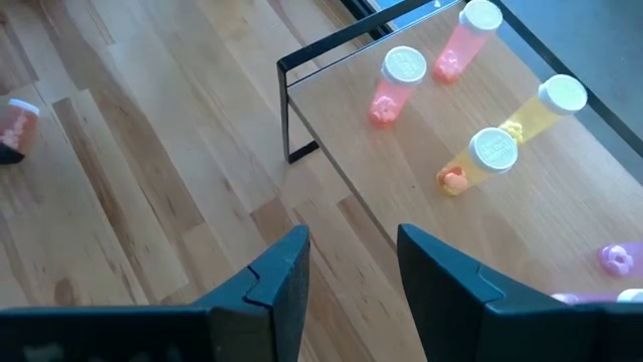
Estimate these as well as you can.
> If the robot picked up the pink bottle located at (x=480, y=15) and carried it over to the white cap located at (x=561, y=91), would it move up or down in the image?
Down.
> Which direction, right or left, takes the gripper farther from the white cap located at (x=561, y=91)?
Left.
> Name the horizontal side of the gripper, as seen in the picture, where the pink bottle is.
Right.
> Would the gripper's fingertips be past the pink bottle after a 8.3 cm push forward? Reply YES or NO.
NO.
